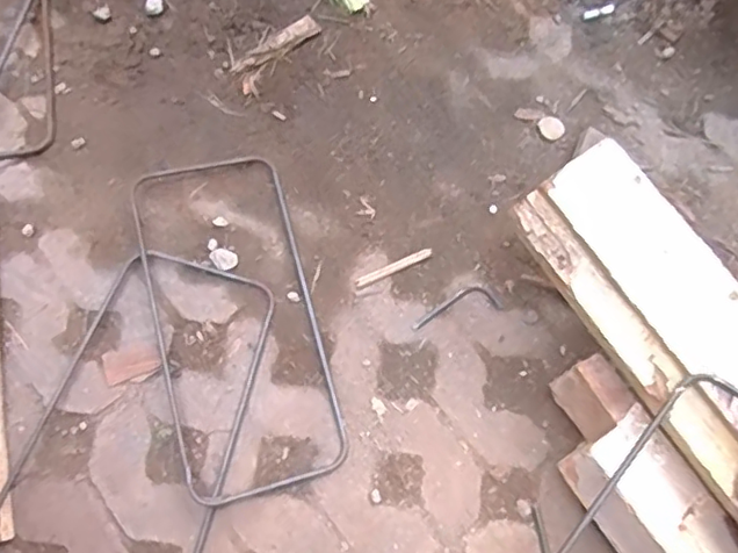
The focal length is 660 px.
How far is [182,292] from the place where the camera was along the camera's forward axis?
0.687m

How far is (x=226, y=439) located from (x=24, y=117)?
1.440ft

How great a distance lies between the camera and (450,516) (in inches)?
24.73

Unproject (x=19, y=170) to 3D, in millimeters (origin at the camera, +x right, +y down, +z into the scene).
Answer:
(-389, -118, 739)

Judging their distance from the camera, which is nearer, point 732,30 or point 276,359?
point 276,359

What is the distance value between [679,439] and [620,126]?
383 mm

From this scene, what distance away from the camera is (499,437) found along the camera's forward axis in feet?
2.146

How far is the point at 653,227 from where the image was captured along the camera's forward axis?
1.867 ft

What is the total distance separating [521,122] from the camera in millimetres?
768

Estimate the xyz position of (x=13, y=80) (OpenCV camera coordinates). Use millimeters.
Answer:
(-412, -226, 769)

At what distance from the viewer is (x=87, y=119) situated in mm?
759

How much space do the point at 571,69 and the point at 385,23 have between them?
0.753ft

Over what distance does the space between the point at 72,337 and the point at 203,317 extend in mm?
131

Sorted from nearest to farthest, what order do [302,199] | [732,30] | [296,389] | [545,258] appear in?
[545,258]
[296,389]
[302,199]
[732,30]

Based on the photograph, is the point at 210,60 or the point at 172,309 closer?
the point at 172,309

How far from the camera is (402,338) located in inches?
26.99

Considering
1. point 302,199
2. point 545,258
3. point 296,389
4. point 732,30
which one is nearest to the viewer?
point 545,258

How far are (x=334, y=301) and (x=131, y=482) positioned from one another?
0.857 feet

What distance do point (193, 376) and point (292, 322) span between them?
0.113 metres

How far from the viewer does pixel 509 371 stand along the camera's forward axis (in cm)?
68.0

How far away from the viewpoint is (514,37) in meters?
0.804

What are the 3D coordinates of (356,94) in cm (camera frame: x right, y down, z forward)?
(-1.4, -21.3, 78.0)

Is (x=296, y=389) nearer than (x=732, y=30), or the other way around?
(x=296, y=389)
